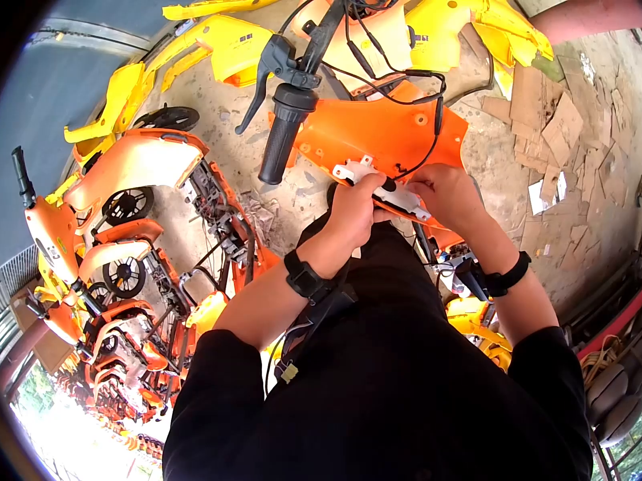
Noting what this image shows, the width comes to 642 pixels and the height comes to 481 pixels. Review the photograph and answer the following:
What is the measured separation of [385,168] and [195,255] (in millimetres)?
1455

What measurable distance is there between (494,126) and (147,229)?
211.2 centimetres

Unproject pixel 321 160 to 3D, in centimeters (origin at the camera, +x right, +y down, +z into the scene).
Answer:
(-0.1, -11.4, 34.2)

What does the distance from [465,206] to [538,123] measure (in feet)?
4.521

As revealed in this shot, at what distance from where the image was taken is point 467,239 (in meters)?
0.269

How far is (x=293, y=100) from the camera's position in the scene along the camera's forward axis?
0.810ft

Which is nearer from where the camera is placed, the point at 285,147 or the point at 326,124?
the point at 285,147

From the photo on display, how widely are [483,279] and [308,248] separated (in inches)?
9.80

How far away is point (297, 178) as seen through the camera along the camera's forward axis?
124.6cm

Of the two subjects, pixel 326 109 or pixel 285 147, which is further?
pixel 326 109

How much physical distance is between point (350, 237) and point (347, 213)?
0.031 m

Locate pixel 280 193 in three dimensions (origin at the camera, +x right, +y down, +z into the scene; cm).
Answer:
(-21.1, -24.5, 125.9)

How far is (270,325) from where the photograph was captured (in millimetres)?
304

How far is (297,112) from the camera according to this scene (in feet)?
0.857

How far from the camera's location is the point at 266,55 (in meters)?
0.237

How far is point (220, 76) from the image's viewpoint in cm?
90.6

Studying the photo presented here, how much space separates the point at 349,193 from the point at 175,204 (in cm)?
143.6

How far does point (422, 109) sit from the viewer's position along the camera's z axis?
11.95 inches

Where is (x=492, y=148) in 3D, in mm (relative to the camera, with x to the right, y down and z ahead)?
(915, -510, 1027)

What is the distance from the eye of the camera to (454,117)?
0.920ft

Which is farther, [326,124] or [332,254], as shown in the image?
[326,124]
